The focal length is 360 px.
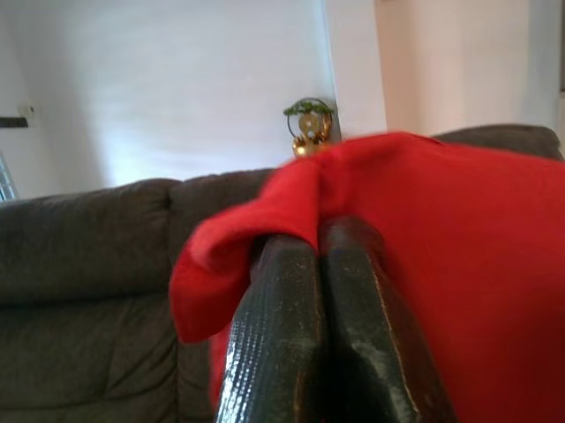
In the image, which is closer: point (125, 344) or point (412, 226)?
point (412, 226)

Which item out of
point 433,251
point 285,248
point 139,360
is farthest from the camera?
point 139,360

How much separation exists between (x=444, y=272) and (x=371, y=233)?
2.4 centimetres

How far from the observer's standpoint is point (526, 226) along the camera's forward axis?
92 mm

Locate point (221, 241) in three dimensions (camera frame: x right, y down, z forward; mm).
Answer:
(-16, 7, 87)

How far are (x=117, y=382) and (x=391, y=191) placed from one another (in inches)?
29.88

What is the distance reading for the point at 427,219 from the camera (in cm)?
10.0

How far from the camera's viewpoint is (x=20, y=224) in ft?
2.470

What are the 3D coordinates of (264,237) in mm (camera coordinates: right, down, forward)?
(-5, 6, 83)

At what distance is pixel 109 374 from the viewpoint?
68.9cm

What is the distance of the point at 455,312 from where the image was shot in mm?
85

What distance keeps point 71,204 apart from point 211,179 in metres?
0.315

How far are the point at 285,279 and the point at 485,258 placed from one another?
0.190ft

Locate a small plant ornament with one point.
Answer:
(309,123)

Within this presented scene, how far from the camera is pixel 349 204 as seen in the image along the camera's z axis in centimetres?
10.8

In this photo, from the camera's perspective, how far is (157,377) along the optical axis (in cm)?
67.8

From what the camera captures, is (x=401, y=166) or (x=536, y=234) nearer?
(x=536, y=234)

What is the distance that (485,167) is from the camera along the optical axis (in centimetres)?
10.4
